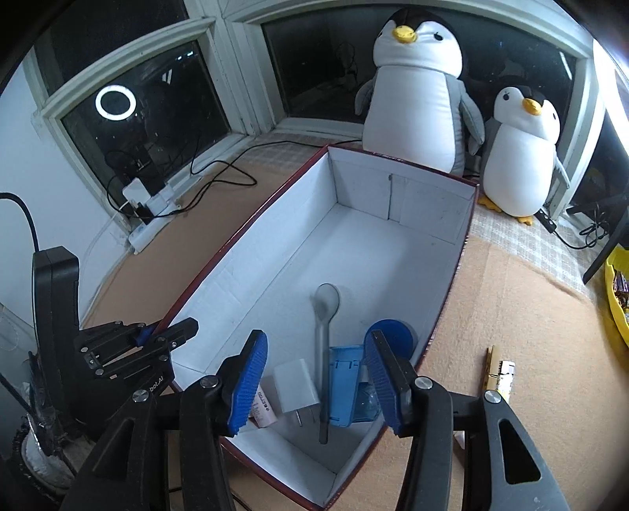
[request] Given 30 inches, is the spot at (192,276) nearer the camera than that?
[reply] Yes
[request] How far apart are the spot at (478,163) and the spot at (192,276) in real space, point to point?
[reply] About 21.1 inches.
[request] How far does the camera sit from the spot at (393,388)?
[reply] Its depth is about 2.8 inches.
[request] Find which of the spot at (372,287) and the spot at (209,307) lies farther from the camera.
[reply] The spot at (372,287), it's more distant.
